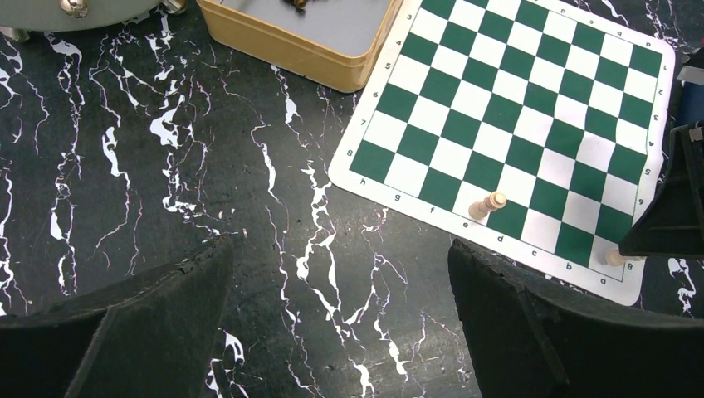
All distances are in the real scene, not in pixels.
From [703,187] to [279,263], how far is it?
333mm

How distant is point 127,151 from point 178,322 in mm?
306

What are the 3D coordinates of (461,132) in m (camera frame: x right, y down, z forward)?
(0.123, -0.075, 0.382)

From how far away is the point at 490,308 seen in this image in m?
0.11

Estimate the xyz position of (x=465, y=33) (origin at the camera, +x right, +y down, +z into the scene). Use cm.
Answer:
(14.0, -19.7, 41.5)

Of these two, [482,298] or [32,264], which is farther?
[32,264]

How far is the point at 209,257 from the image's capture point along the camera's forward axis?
123 millimetres

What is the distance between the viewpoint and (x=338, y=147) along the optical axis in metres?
0.36

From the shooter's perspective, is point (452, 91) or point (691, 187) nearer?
point (691, 187)

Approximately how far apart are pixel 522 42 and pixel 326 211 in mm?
309

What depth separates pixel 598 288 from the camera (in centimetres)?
35.3

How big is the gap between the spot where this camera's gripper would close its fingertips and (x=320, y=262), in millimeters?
191

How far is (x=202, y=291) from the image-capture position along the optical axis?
118mm

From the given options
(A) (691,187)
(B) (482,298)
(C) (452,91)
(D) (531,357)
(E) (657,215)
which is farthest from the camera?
(C) (452,91)

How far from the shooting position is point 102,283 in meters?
0.31

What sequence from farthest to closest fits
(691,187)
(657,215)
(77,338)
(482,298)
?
(657,215) > (691,187) > (482,298) > (77,338)

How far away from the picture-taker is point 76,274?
1.027 feet

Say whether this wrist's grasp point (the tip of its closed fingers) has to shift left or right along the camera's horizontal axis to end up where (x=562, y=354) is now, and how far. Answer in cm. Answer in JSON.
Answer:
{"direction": "right", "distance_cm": 4.6}

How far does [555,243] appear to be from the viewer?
1.182ft

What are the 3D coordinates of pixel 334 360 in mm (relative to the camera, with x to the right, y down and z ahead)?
(-9, 139, 315)

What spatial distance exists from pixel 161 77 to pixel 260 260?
8.54 inches

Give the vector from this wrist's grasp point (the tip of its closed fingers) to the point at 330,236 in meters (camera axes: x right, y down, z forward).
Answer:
(-0.012, 0.015, 0.193)

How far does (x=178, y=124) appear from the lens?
0.36 metres

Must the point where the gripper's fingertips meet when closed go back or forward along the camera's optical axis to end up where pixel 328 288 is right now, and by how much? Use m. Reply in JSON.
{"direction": "forward", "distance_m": 0.181}

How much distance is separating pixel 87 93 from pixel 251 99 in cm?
16.2

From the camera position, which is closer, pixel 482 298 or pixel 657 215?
pixel 482 298

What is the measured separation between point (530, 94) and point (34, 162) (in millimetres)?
512
